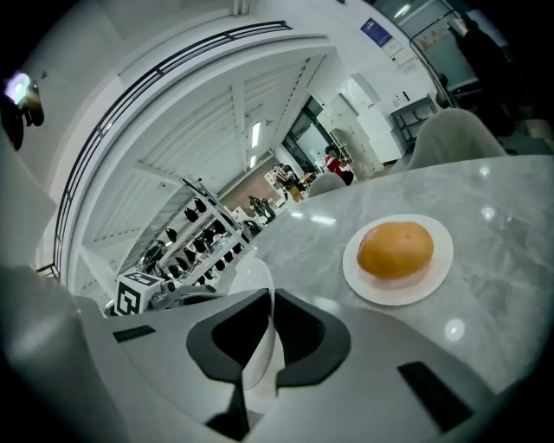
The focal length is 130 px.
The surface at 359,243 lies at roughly 0.20 m from the camera.
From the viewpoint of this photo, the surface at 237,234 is 1.36 m away.
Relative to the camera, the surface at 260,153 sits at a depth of 4.72 m.
